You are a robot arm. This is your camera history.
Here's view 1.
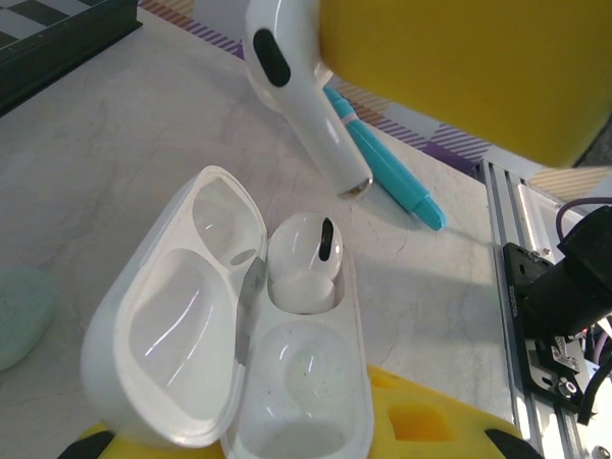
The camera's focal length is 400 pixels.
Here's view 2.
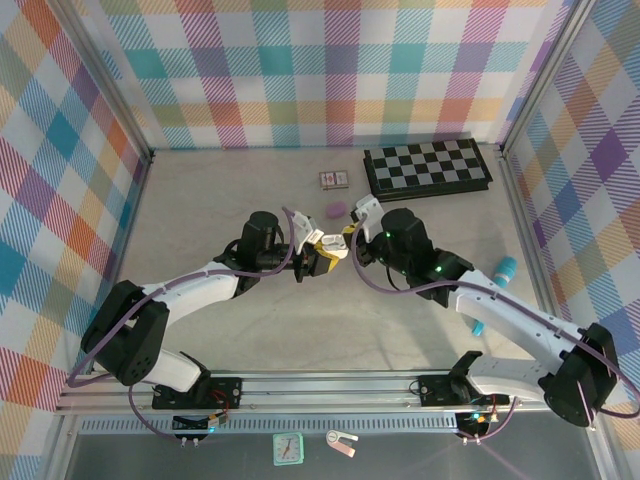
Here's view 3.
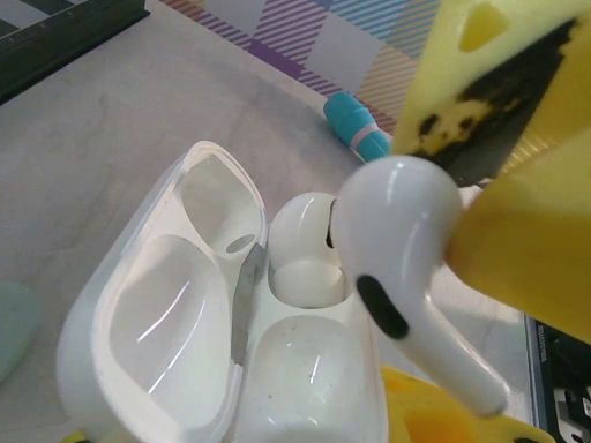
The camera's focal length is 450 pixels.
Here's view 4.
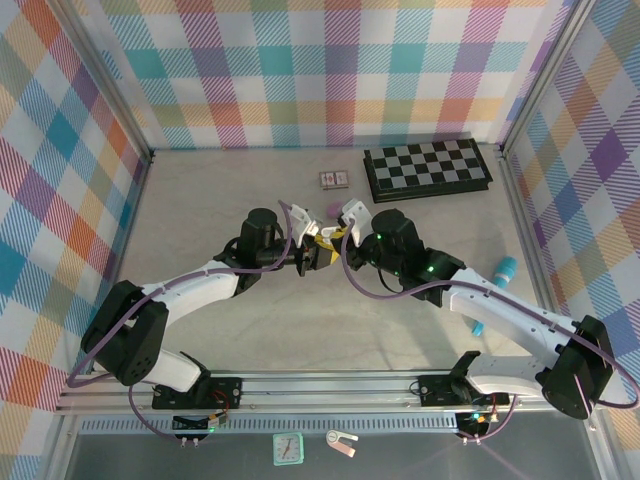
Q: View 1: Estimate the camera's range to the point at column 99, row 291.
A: about 0.263 m
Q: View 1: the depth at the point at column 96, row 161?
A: about 0.342 m
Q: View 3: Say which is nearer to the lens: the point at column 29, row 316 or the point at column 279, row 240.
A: the point at column 279, row 240
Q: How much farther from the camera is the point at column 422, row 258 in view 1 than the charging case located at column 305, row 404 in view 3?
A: 0.362 m
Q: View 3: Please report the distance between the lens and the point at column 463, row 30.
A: about 0.051 m
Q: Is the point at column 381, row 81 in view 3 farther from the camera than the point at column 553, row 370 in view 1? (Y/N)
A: Y
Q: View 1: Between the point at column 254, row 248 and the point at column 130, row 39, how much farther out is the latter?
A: about 0.422 m
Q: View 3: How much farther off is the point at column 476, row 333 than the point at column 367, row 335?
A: about 0.333 m
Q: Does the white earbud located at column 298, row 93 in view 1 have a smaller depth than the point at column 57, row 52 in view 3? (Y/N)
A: Y
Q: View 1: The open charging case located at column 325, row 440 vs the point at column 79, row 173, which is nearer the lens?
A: the open charging case located at column 325, row 440
